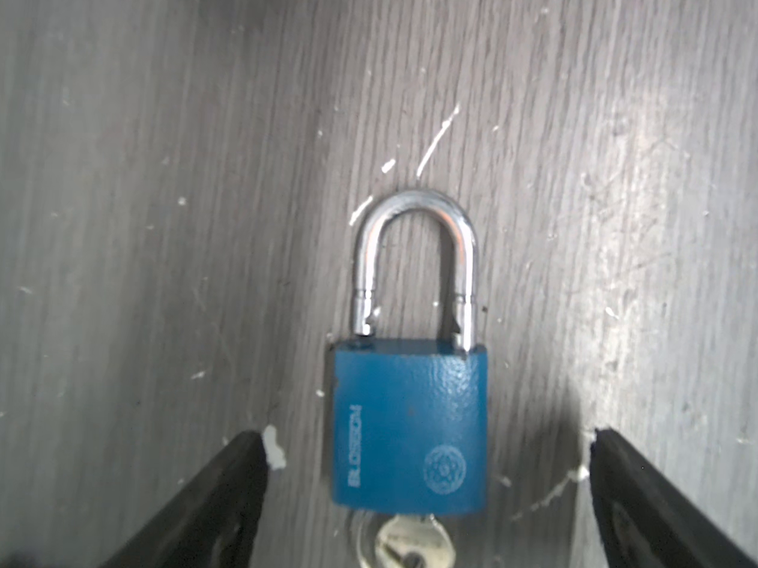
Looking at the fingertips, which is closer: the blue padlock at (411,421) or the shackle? The blue padlock
